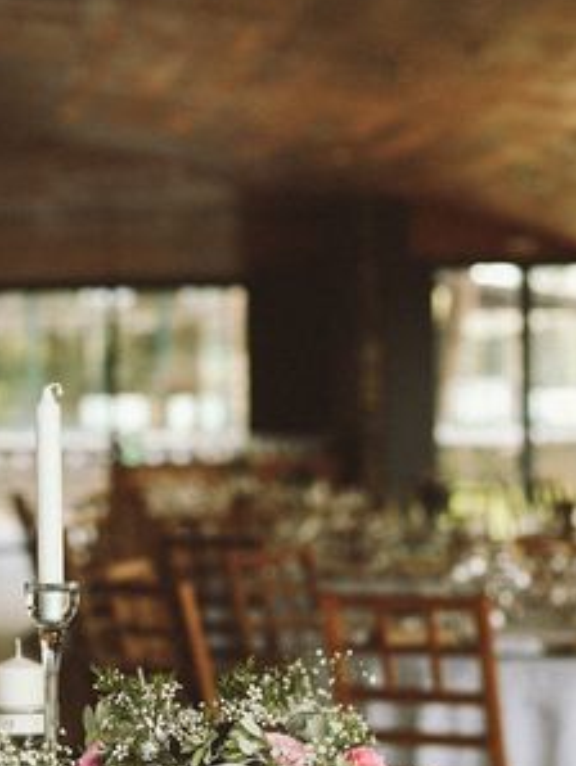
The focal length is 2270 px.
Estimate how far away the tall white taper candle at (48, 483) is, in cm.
206.6
